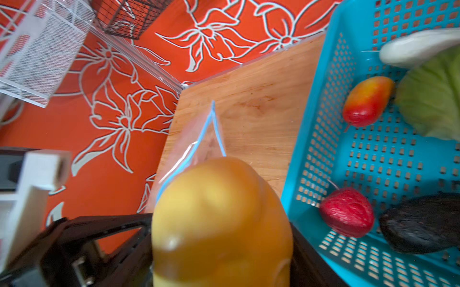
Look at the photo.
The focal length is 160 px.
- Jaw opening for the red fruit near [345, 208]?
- 5 cm
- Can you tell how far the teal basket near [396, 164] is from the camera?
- 23 cm
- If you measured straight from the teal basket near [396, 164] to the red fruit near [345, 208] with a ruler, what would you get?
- 11 cm
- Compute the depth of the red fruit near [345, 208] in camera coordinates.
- 20 cm
